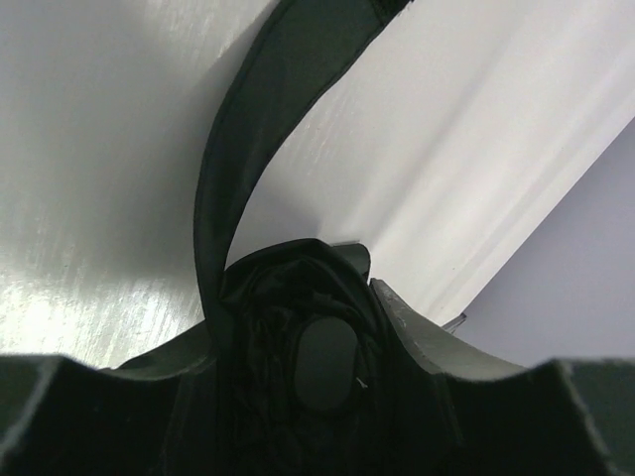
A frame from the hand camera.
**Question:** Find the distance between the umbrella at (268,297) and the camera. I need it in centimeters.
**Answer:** About 10.8 cm.

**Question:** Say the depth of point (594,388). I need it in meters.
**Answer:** I'd say 0.033 m.

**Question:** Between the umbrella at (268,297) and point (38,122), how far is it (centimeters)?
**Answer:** Approximately 6.5 cm.

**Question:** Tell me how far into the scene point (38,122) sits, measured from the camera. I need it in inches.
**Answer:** Somewhere near 2.7 in.

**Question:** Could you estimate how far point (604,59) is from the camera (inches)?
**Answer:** 10.6 in.

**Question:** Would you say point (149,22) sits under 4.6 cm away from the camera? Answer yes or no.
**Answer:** no

